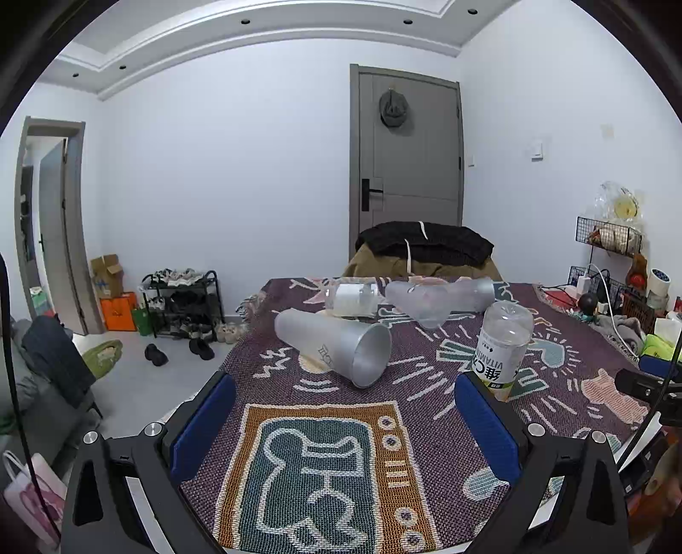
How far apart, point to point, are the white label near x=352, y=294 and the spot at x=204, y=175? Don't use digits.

One hundred seventy-seven centimetres.

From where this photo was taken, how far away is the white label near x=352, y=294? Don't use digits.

Fifty-two centimetres.

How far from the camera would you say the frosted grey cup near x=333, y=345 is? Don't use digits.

Thirty-three centimetres.

